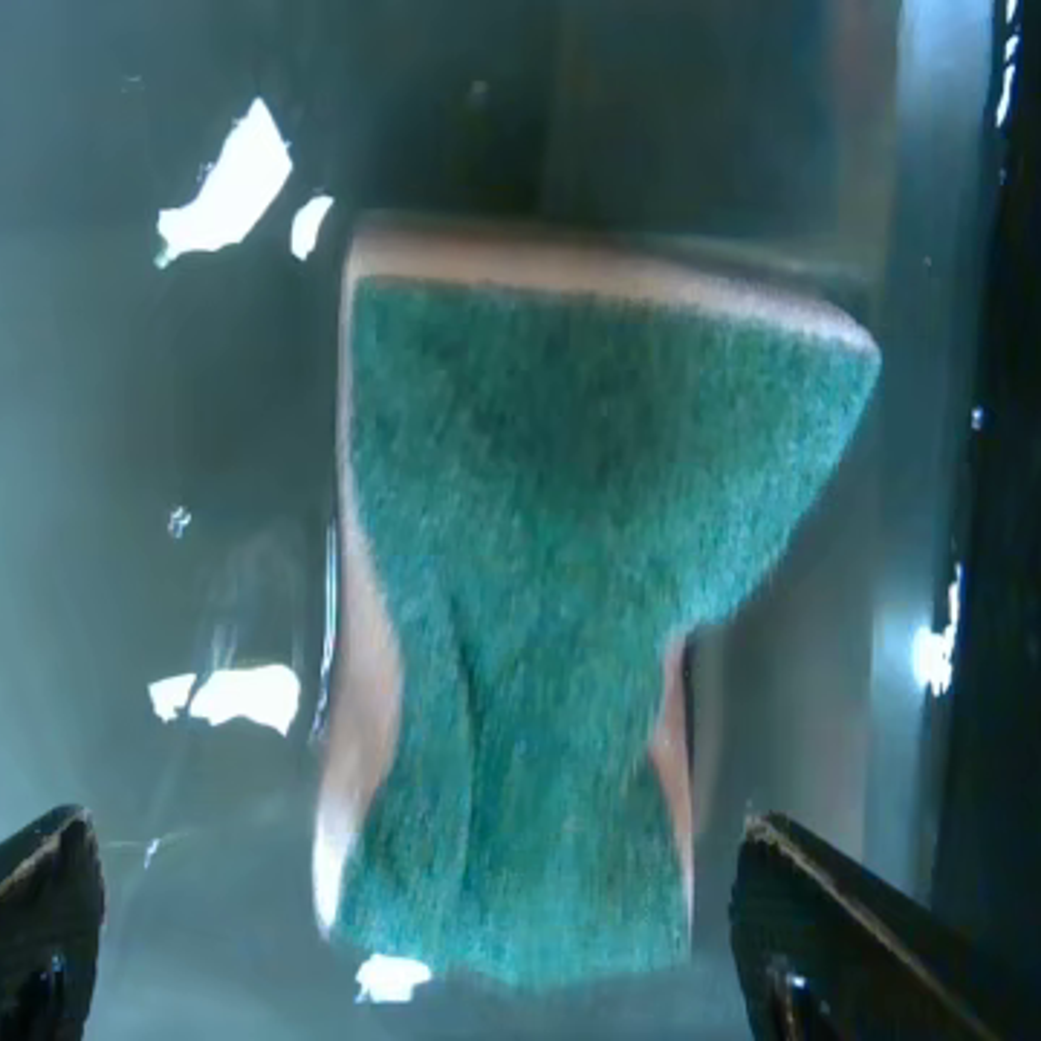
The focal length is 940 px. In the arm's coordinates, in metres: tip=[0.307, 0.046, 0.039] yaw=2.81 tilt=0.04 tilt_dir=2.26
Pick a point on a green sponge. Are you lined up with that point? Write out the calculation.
Green sponge: pixel (568, 579)
Spot straight below the gripper: (408, 756)
Gap right in the picture ~ 0.017 m
Gap up in the picture ~ 0.024 m
Picture right, in the arm's axes = (cos(yaw), sin(yaw)) = (cos(2.81), sin(2.81)) = (-0.946, 0.326)
Picture up, in the arm's axes = (-sin(yaw), cos(yaw)) = (-0.326, -0.946)
Move = gap right * picture right + gap up * picture up = 0.017 * (-0.946, 0.326) + 0.024 * (-0.326, -0.946) = (-0.024, -0.017) m
New position = tip + move = (0.307, 0.046) + (-0.024, -0.017) = (0.283, 0.029) m
Distance to move = sqrt((-0.024)**2 + (-0.017)**2) = 0.029 m
Lined up (within 0.02 m)? 0.029 >= 0.02, so no
